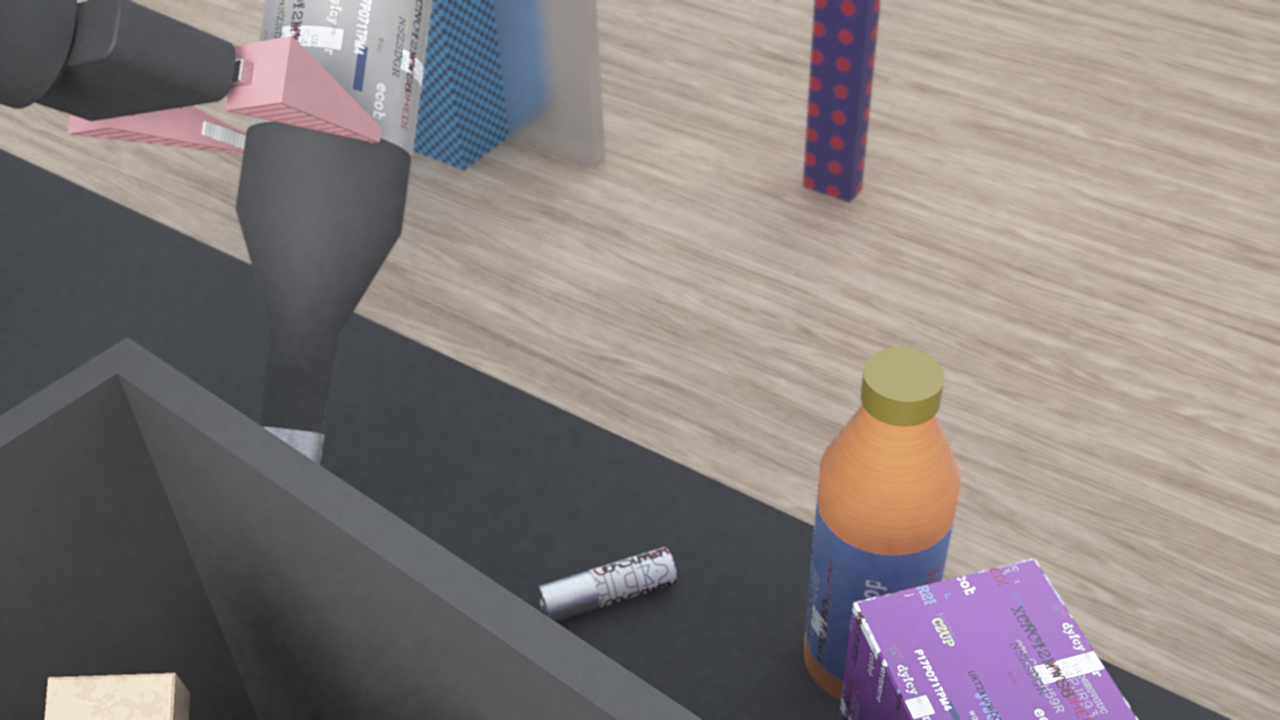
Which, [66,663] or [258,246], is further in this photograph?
[258,246]

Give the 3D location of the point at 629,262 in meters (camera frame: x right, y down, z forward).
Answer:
(-0.018, -0.163, 2.177)

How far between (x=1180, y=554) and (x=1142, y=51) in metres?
1.340

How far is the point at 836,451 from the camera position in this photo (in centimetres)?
51.4

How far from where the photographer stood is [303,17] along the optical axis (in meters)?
0.580

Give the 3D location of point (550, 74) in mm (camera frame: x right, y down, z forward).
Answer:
(-159, -506, 2307)

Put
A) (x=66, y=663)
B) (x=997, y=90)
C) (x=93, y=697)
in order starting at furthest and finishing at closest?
(x=997, y=90) → (x=66, y=663) → (x=93, y=697)

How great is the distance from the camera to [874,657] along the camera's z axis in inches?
16.21

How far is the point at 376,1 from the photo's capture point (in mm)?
586

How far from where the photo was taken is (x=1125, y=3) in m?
2.797

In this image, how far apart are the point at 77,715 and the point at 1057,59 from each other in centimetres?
258.2

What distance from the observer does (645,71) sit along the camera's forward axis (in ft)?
8.682

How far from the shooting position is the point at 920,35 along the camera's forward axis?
2.721 m

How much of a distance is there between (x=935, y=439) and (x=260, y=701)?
0.993ft

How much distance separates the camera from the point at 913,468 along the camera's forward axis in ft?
1.622

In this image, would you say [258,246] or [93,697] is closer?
[93,697]

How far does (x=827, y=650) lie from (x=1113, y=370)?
4.958 ft

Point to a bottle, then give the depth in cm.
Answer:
(879, 504), 50.0 cm
